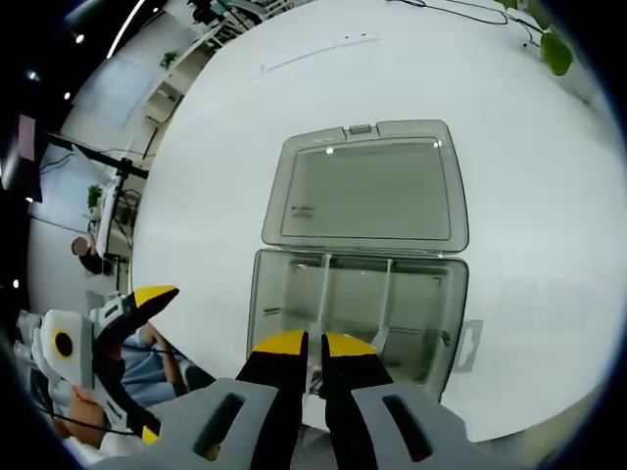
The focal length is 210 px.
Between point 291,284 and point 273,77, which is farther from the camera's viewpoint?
point 273,77

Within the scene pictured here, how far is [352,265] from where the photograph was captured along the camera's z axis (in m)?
0.179

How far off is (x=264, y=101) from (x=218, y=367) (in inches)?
16.70

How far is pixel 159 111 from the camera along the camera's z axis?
2729mm

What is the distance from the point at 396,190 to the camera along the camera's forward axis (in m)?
0.152

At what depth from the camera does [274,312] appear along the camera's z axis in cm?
18.8

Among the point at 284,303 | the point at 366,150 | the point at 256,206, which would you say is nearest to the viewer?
the point at 366,150

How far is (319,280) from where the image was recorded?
0.190 meters

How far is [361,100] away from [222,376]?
40.6cm

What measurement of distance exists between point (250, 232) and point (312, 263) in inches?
3.60

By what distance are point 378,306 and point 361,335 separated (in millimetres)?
29

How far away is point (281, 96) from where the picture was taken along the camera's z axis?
0.273 m

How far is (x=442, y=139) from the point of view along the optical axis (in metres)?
0.135

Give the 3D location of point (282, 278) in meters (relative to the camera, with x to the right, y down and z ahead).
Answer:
(-0.030, 0.037, 0.196)

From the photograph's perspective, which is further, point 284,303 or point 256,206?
point 256,206

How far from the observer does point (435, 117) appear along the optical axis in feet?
0.540

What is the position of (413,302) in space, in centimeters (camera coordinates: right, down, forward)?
(8.1, 5.1, 15.0)

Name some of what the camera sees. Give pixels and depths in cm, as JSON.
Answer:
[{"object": "tray", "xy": [278, 294], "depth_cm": 19.2}]
